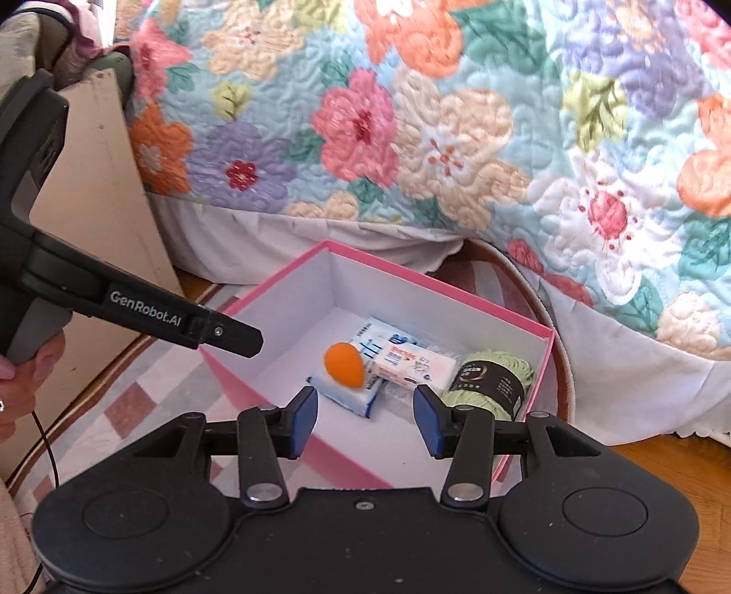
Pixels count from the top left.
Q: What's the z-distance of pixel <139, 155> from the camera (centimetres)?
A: 40.2 centimetres
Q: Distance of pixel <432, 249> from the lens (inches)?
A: 16.6 inches
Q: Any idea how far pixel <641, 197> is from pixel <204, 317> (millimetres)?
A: 314 millimetres
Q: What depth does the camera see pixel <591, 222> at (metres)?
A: 0.233 metres
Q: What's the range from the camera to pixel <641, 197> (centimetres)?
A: 19.3 centimetres
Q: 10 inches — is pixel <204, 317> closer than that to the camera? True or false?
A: true
